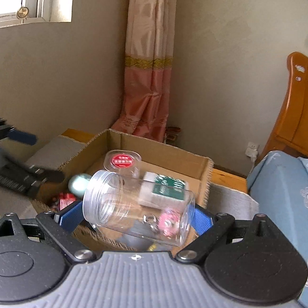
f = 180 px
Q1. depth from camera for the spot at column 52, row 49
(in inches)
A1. about 15.6 in

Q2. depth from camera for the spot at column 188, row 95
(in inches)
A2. about 42.4 in

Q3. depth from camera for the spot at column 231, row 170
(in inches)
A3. about 49.1 in

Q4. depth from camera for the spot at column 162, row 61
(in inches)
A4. about 29.2 in

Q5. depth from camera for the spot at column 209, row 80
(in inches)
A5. about 38.7 in

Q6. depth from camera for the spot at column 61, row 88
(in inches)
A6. about 19.5 in

